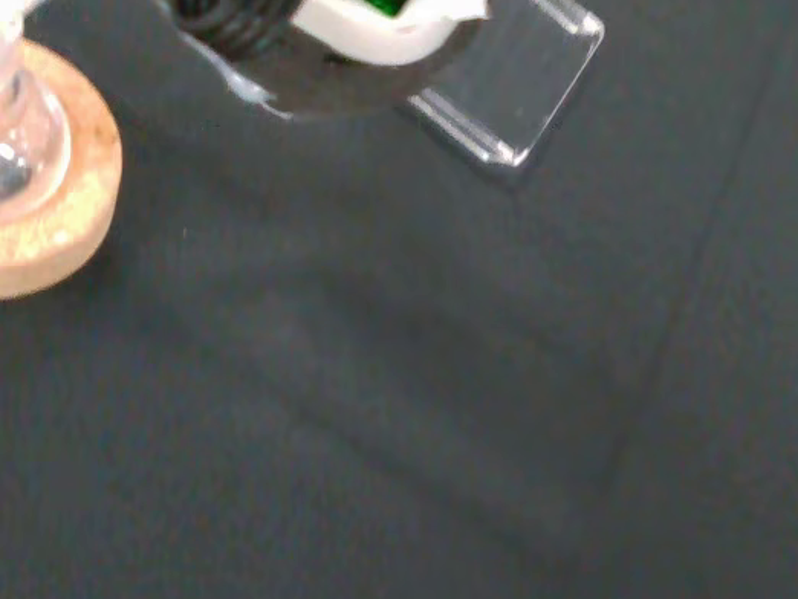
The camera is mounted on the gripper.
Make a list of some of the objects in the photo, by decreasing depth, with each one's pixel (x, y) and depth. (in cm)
- round wooden coaster: [45, 246], 27.4 cm
- clear glass: [34, 126], 27.0 cm

